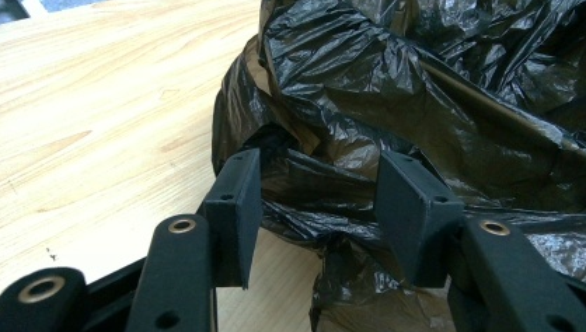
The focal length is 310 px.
**Question:** Could you estimate how far the spot at pixel [518, 55] is from the camera (m)?
**Answer:** 0.179

**Question:** Report the depth value at the spot at pixel [199, 230]. [m]
**Answer:** 0.070

**Question:** Which of these is closer to the viewer: the spot at pixel [220, 188] or the spot at pixel [104, 188]?
**Answer:** spot at pixel [220, 188]

**Question:** Determine the distance from the spot at pixel [518, 55] to the spot at pixel [34, 170]. [m]
**Answer:** 0.335

**Question:** Can you tell if the spot at pixel [195, 254] is more than 0.1 m away from the camera? (Y/N)
**Answer:** N.

**Question:** Can you tell how far the spot at pixel [34, 170] is from the camera (m)?
**Answer:** 0.223

**Question:** Let me know the depth of the spot at pixel [62, 160]. [m]
**Answer:** 0.231

